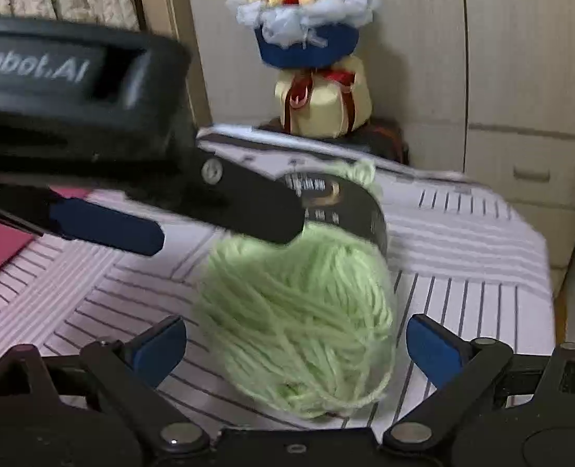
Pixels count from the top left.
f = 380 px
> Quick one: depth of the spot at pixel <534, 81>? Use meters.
I'd say 0.675 m.
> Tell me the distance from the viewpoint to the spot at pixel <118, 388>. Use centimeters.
I'd say 6.7 cm.
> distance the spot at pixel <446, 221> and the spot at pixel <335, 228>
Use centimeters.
14.8 cm
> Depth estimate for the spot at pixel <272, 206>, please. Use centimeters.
10.6 cm, roughly.
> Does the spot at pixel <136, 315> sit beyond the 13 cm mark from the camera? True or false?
True.
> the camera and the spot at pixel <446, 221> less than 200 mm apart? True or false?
False.
